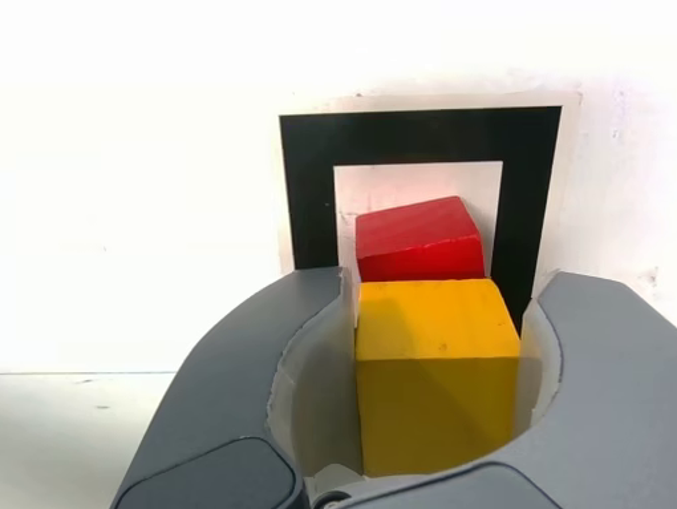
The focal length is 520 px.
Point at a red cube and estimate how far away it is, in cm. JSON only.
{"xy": [428, 239], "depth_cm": 16.5}
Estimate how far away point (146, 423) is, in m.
0.256
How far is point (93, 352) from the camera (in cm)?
23.4
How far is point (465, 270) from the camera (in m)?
0.165
